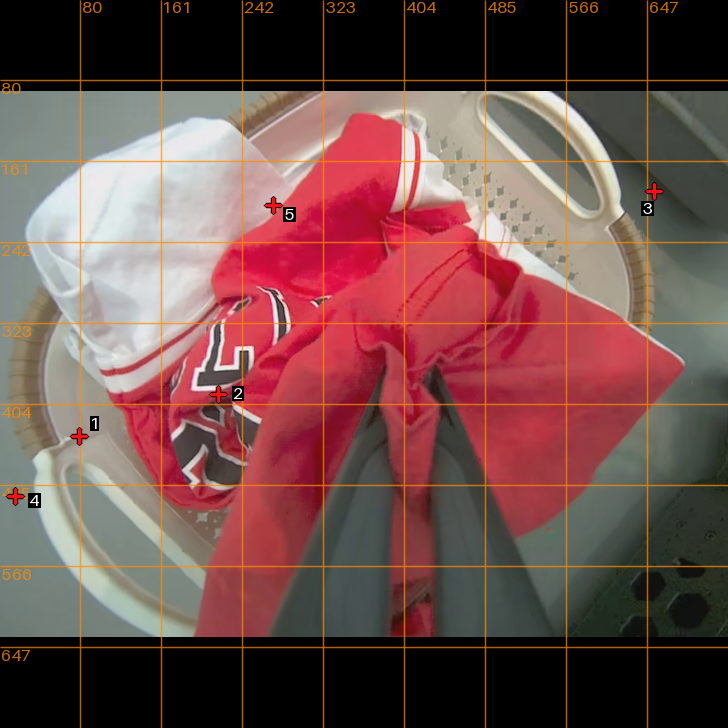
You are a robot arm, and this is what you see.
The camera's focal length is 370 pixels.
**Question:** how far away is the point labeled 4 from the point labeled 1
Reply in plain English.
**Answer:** Straight-line distance, the point labeled 1 to the point labeled 4: 0.21 m.

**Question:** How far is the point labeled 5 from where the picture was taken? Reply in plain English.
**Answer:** The distance from the camera to the point labeled 5 is 0.23 m.

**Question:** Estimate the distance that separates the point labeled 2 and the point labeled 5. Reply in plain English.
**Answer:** Measured point to point, the point labeled 2 and the point labeled 5 are 0.12 m apart.

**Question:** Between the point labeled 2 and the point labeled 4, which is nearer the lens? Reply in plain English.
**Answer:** In the comparison between the point labeled 4 and the point labeled 2, the closer to the camera is the point labeled 2.

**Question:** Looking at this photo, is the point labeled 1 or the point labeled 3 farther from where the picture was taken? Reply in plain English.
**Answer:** Seen from the camera, of the point labeled 1 and the point labeled 3 the further one is the point labeled 3.

